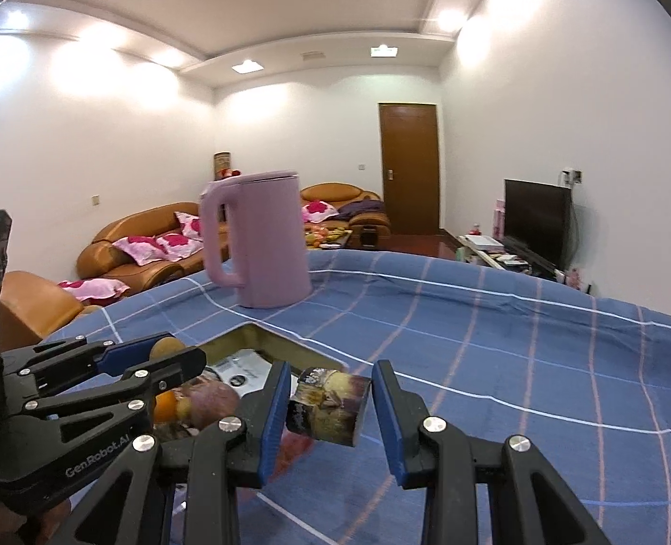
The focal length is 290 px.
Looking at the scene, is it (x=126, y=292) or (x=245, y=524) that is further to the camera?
(x=126, y=292)

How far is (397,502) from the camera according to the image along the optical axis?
0.489 feet

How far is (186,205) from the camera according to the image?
319.5cm

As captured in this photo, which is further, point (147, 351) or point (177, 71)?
point (177, 71)

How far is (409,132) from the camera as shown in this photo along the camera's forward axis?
12.918 feet

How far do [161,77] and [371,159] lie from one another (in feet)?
10.59

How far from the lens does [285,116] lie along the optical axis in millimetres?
4008

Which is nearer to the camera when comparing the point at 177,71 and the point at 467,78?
the point at 467,78

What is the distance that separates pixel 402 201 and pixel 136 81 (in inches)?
158.60

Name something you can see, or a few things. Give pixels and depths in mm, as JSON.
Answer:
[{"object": "small printed box", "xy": [328, 405], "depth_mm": 106}, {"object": "tin", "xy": [287, 341], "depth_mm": 285}]

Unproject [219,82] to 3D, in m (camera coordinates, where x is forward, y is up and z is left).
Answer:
(3.759, 3.141, 1.839)

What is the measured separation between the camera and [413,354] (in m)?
0.32

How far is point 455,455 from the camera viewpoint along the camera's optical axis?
0.06 meters

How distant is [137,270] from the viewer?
1.80 metres

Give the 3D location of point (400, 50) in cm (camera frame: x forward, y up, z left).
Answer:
(308.9, 306.8, -89.3)

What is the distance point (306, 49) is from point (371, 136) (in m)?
1.63

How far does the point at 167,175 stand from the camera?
3.10 meters

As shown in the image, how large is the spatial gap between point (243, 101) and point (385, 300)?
476.8 cm
